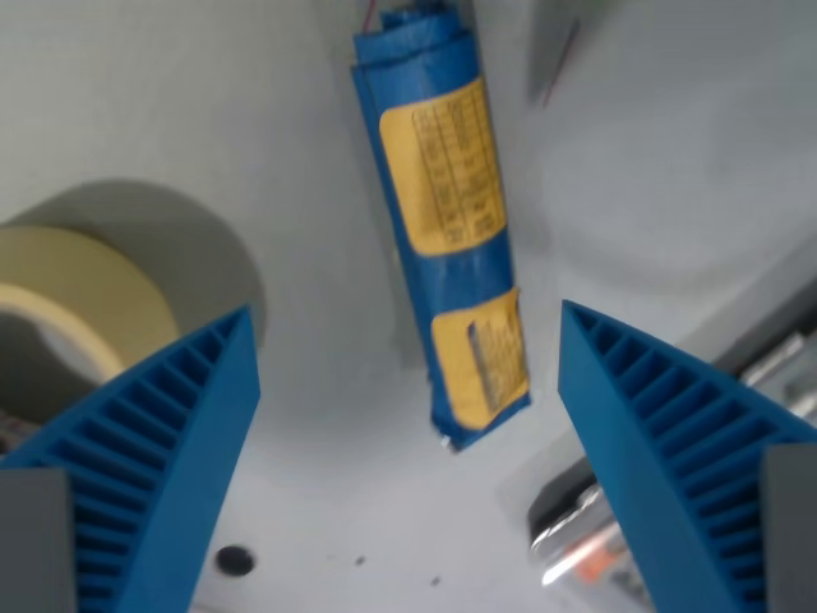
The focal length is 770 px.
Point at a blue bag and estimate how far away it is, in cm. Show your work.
Position in the image: (447, 230)
Edge pixels: (394, 234), (505, 211)
Size in the image = sqrt((505 - 394)^2 + (234 - 211)^2) = 113 px
Actual size: about 3.8 cm
Distance from the camera = focal length * actual size / size in the image = 770 * 3.8 / 113 = 25.9 cm
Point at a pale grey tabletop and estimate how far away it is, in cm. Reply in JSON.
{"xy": [230, 102], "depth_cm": 26.0}
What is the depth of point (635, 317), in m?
0.295
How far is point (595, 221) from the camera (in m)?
0.278
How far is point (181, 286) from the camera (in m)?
0.288
